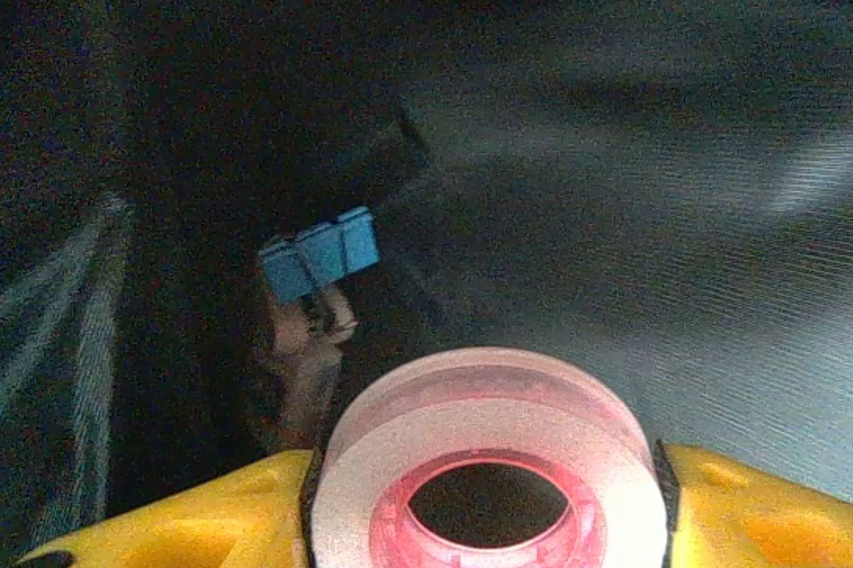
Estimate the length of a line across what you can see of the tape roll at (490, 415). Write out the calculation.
Actual span ≈ 4.4 cm
Opposite edges: (318, 486), (658, 486)
Span in the image = 658 − 318 = 340 px
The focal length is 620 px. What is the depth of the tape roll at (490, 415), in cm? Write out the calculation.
Distance from the camera = focal length × actual span / span in the image = 620 × 4.4 / 340 = 8.0 cm
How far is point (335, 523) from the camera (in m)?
0.080
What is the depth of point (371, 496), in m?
0.081
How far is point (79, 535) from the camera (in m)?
0.067
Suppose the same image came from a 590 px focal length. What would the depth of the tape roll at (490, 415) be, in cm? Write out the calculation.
Distance from the camera = focal length × actual span / span in the image = 590 × 4.4 / 340 = 7.6 cm
